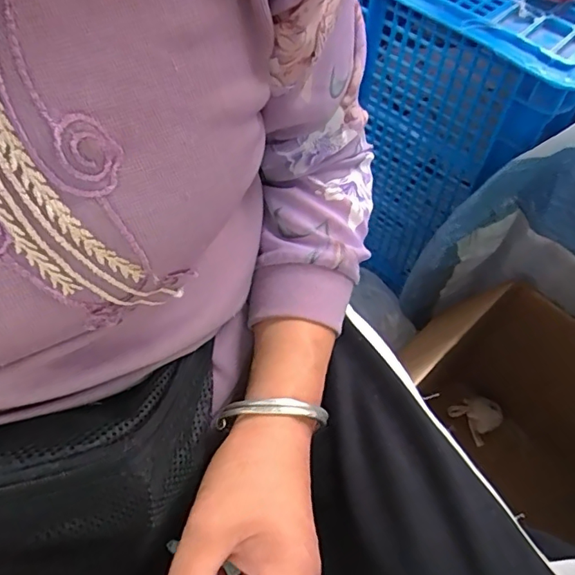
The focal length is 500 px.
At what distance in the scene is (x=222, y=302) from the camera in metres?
0.320

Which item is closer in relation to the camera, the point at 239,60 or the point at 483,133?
the point at 239,60

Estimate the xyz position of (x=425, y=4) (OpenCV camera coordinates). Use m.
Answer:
(0.138, -0.282, 0.495)

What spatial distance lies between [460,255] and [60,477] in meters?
0.506

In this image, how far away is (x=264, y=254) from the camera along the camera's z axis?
13.42 inches

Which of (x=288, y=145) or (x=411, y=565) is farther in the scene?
(x=288, y=145)

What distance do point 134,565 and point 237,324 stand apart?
158 mm

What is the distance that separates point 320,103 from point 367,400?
0.653ft

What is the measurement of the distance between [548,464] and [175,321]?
2.186 feet

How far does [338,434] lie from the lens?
33.4 centimetres

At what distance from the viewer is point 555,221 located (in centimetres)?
53.2

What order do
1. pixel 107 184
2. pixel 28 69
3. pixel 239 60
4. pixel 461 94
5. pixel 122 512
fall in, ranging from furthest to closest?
pixel 461 94 > pixel 122 512 > pixel 239 60 > pixel 107 184 > pixel 28 69

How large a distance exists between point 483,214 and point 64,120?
470 millimetres

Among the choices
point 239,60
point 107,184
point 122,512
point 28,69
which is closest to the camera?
point 28,69

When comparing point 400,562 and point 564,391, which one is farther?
point 564,391

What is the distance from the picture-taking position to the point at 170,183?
21.3cm

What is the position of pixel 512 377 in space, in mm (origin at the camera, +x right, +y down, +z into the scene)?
(328, 130, 705)

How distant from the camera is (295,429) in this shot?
11.31 inches

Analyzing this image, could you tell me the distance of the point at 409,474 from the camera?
0.304m

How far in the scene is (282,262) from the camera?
33.3cm

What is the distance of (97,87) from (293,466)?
0.682 feet

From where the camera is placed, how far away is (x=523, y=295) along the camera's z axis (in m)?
0.608

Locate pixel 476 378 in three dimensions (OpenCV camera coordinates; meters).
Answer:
(0.299, 0.145, 0.773)
